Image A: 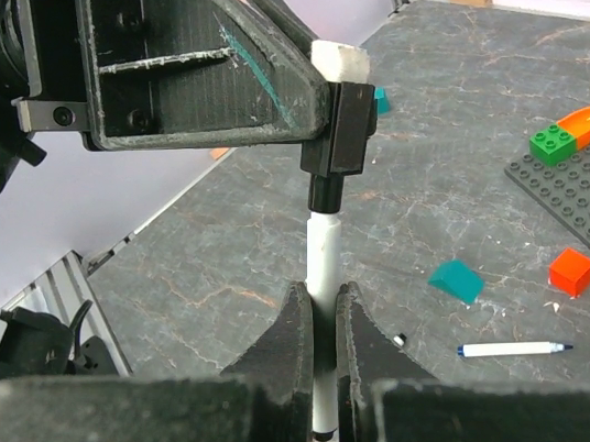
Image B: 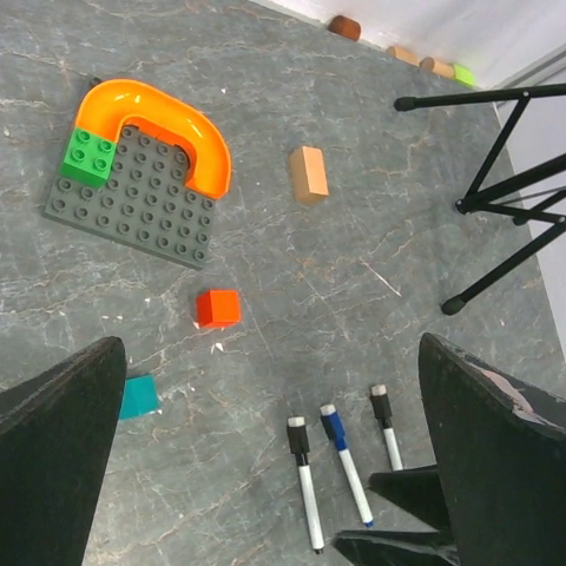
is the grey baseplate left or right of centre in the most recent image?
left
